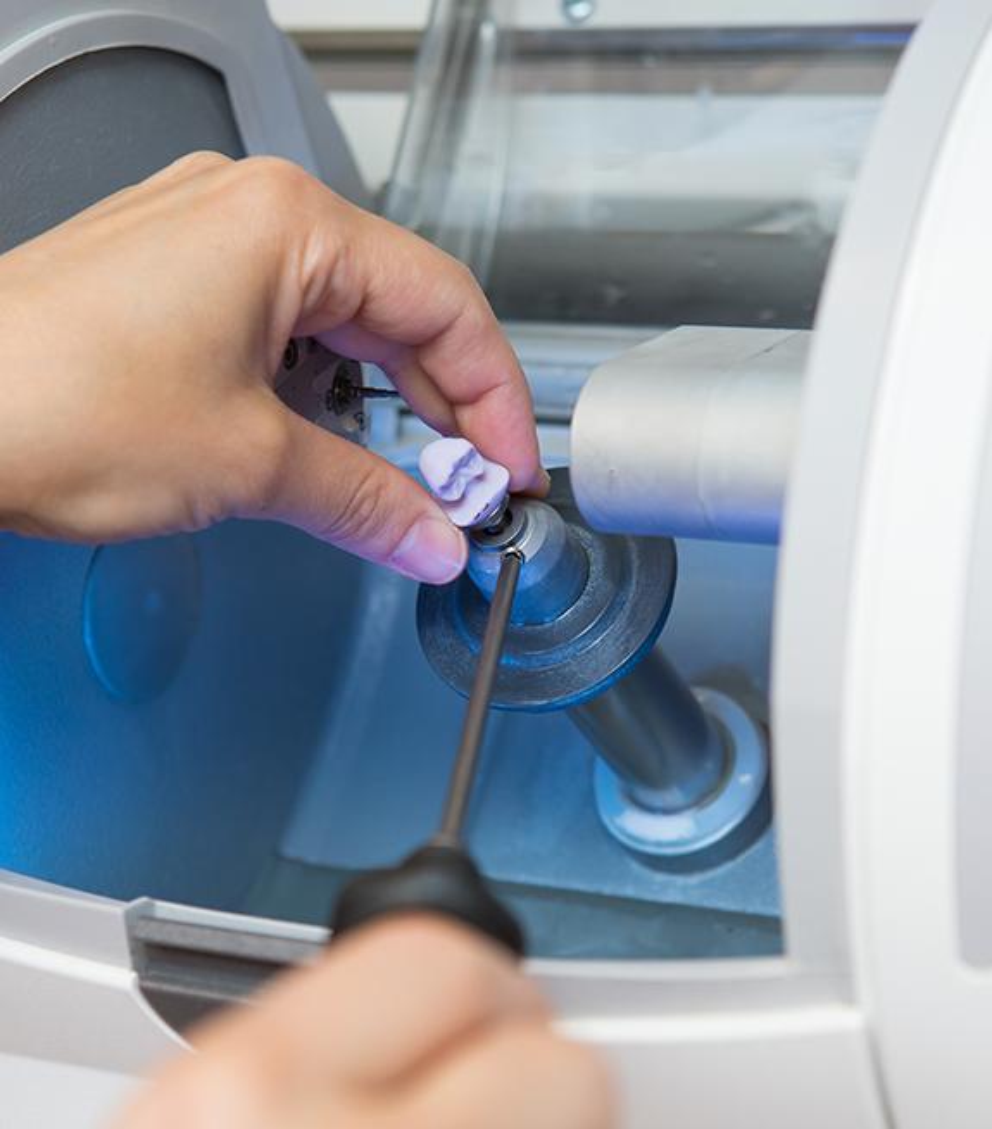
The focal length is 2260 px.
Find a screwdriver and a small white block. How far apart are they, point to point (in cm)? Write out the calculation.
Screwdriver: at (447, 846), depth ≈ 45.3 cm
Small white block: at (463, 480), depth ≈ 56.8 cm
Offset in the image plane ≈ 7.8 cm
Depth offset = 56.8 - 45.3 = 11.5 cm
Straight-line distance = sqrt(offset in the image plane^2 + depth offset^2) = sqrt(7.8^2 + 11.5^2) = 13.9 cm
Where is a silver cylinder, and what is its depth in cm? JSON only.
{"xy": [690, 434], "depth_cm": 51.9}
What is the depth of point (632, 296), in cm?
81.2
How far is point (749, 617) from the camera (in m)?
0.719
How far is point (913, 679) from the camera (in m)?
0.464
